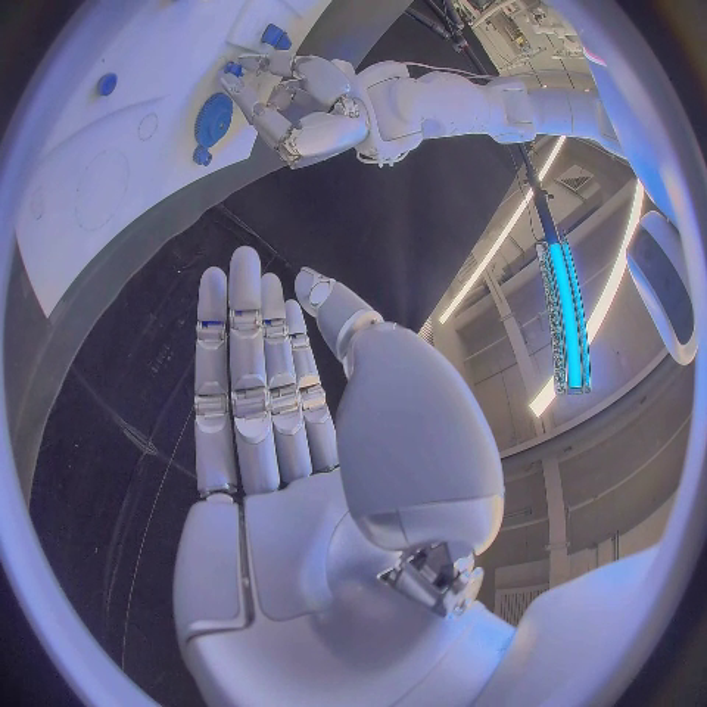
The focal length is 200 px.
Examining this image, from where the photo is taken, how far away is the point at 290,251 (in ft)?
2.921

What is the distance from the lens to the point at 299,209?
796 millimetres

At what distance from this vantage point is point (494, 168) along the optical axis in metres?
0.773

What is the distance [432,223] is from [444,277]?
29.8 centimetres

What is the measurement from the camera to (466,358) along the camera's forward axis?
98.83 inches

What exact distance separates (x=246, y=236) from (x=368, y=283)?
655 millimetres

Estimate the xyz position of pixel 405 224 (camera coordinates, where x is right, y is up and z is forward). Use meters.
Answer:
(0.294, 0.518, 0.898)

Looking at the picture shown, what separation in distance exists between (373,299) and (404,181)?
0.527 metres

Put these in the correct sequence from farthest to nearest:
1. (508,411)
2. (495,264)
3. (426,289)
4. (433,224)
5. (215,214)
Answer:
(495,264), (508,411), (426,289), (433,224), (215,214)

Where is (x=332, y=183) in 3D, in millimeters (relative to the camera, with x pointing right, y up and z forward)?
(-65, 588, 741)

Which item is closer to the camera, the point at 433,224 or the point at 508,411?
the point at 433,224

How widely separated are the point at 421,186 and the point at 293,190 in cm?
60.4

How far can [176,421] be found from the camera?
536mm

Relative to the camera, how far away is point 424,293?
114.2 centimetres

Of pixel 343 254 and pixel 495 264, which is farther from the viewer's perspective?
pixel 495 264

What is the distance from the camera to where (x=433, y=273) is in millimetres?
1076

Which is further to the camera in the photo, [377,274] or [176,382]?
[377,274]

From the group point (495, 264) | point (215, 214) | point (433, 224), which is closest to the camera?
point (215, 214)

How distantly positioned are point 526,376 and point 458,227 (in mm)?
1511

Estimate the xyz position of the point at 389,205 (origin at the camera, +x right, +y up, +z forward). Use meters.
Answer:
(0.201, 0.561, 0.835)

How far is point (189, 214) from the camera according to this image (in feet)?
0.765

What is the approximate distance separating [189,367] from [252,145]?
62.2 cm

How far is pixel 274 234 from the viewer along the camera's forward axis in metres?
0.836
